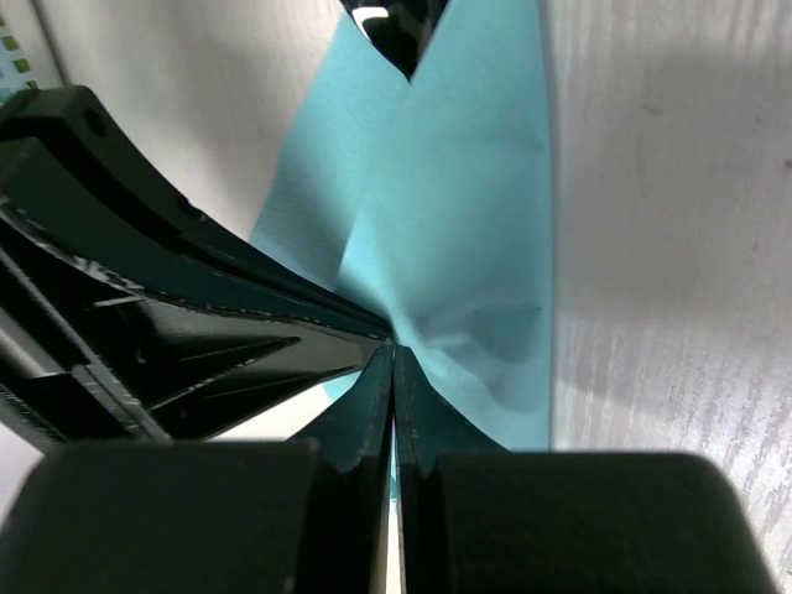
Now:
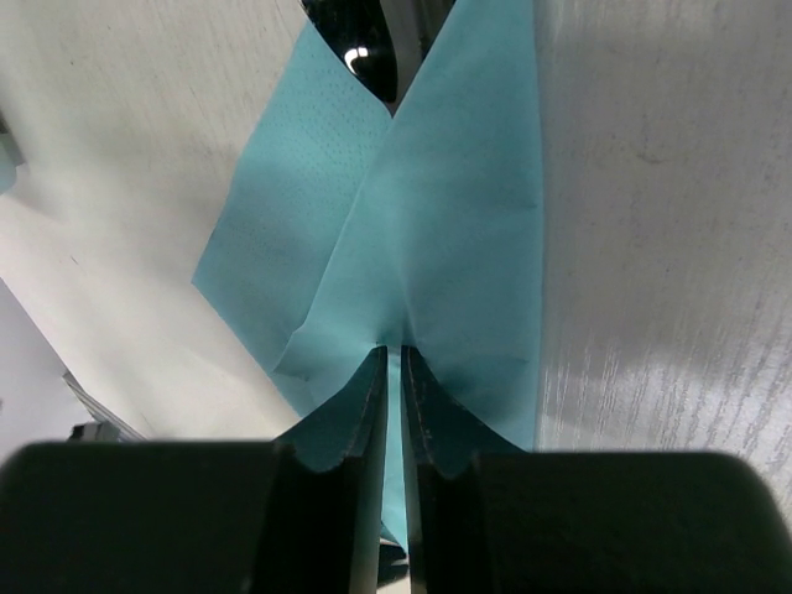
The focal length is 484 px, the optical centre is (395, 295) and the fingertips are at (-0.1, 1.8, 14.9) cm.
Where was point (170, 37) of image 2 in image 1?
[236, 29]
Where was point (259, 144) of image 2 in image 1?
[303, 121]
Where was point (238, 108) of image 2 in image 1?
[291, 90]
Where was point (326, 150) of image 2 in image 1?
[359, 121]
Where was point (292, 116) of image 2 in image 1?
[333, 93]
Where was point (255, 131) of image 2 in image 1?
[301, 110]
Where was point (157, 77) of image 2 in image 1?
[223, 68]
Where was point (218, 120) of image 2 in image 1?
[272, 104]
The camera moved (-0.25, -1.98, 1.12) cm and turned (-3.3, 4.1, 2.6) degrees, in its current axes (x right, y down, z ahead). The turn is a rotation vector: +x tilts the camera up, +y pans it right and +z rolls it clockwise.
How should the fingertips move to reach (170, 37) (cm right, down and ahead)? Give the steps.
In image 1: (236, 29)
Lens distortion: small
With the camera's turn undone = (236, 29) rotated by (3.3, -4.1, -2.6) degrees = (177, -8)
Shift in y = -8 − 37 = -45 px
Pixels from centre = -8 − 295 = -303 px
Depth = (focal length × move down − pixels from centre × move ahead) / shift = (484 × (-1.98) − (-303) × 1.12) / (-45) = (-958.32 − (-339.36)) / (-45) = -618.96 / (-45) = 13.8 cm
Right of the camera = (x − centre x) × depth / focal length = (170 − 395) × 13.8 / 484 = -6.4 cm
Down from the camera = (y − centre y) × depth / focal length = (37 − 295) × 13.8 / 484 = -7.4 cm
Offset = (right, down, depth) − fingertips = (-6.4, -7.4, 13.8) − (-0.1, 1.8, 14.9) = (-6.3, -9.2, -1.1) cm
Between the fingers? no
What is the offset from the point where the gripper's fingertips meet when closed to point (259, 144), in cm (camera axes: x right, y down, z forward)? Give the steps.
In image 1: (303, 121)
Lens distortion: small
With the camera's turn undone = (303, 121) rotated by (3.3, -4.1, -2.6) degrees = (255, 91)
Shift in y = 91 − 144 = -53 px
Pixels from centre = 91 − 295 = -204 px
Depth = (focal length × move down − pixels from centre × move ahead) / shift = (484 × (-1.98) − (-204) × 1.12) / (-53) = (-958.32 − (-228.48)) / (-53) = -729.84 / (-53) = 13.8 cm
Right of the camera = (x − centre x) × depth / focal length = (259 − 395) × 13.8 / 484 = -3.9 cm
Down from the camera = (y − centre y) × depth / focal length = (144 − 295) × 13.8 / 484 = -4.3 cm
Offset = (right, down, depth) − fingertips = (-3.9, -4.3, 13.8) − (-0.1, 1.8, 14.9) = (-3.8, -6.1, -1.1) cm
Between the fingers? no
